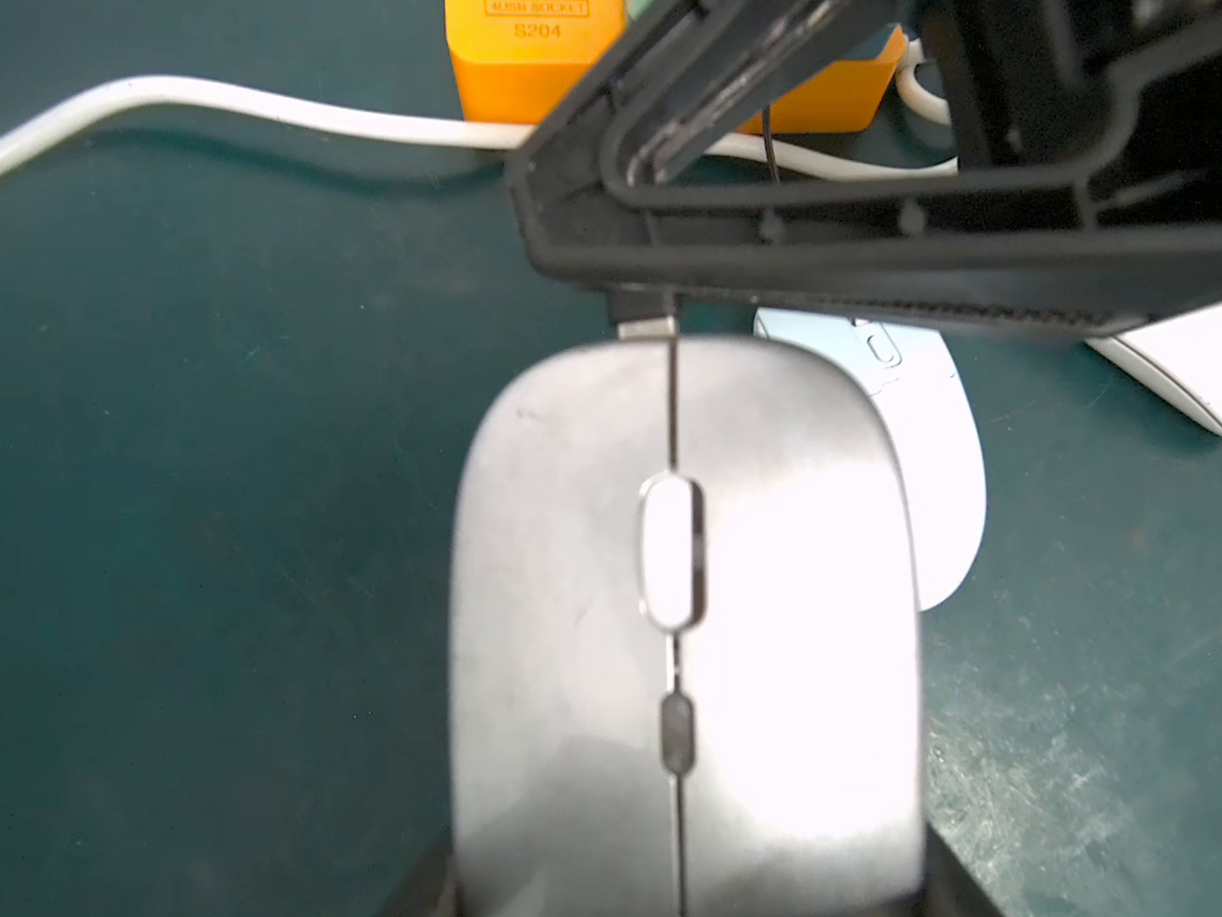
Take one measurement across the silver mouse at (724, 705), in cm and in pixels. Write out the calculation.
True span ≈ 5.6 cm
Edges: (451, 710), (919, 703)
Apparent span = √((919 - 451)² + (710 - 703)²) = 468 px
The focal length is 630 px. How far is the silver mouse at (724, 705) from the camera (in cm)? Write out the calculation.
Distance = focal length · true span / apparent span = 630 · 5.6 / 468 = 7.5 cm
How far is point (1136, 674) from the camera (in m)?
0.210
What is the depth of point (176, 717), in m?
0.173
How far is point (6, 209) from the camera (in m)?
0.198
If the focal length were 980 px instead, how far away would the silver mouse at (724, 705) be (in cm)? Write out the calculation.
Distance = focal length · true span / apparent span = 980 · 5.6 / 468 = 11.7 cm
